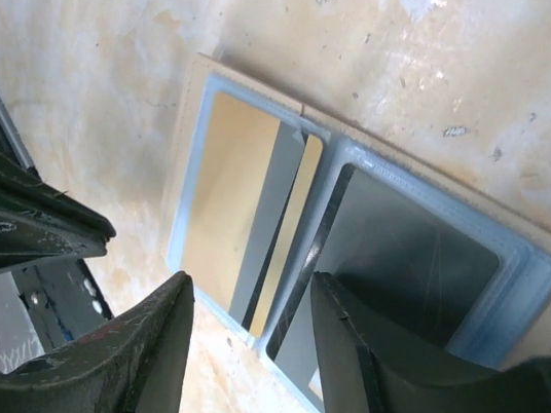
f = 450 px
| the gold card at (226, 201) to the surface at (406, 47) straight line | 8.8 centimetres |
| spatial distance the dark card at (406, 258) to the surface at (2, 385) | 11.1 centimetres |
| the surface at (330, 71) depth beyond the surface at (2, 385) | 11.1 centimetres |
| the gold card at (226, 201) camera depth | 18.0 centimetres |
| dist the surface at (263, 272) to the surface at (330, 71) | 7.7 centimetres |
